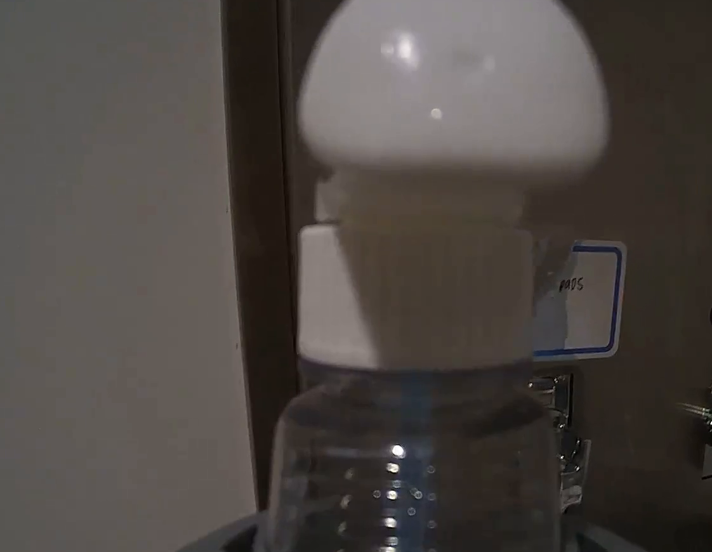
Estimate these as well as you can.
Tell me how far into the scene the spot at pixel [118, 506] sits, measured from the camera. Report lengths in mm. No need to be exact. Use a full sentence.
=> The z-distance from the camera to the spot at pixel [118, 506] is 292 mm.
What is the distance between the camera and the spot at pixel [46, 292] (mm)? No need to be exact. Use a full sentence.
=> From the viewpoint of this photo, the spot at pixel [46, 292] is 275 mm away.
What's the camera depth reading for the spot at pixel [244, 495] (mm)? No need to be exact. Use a full sentence.
=> Judging by eye, the spot at pixel [244, 495] is 309 mm from the camera.
Could you work out the distance between the spot at pixel [658, 397] and the spot at pixel [244, 495] (mm)? No need to be exact. Use a full sentence.
=> From the spot at pixel [658, 397] to the spot at pixel [244, 495] it is 227 mm.
What distance is the spot at pixel [613, 411] from the camera at (mm)? No need to be exact. Use a full sentence.
=> Along the camera's viewing axis, the spot at pixel [613, 411] is 305 mm out.
How far back from the lens is the spot at pixel [87, 488] (mm)? No need to be exact. Use a full sentence.
=> The spot at pixel [87, 488] sits 288 mm from the camera.
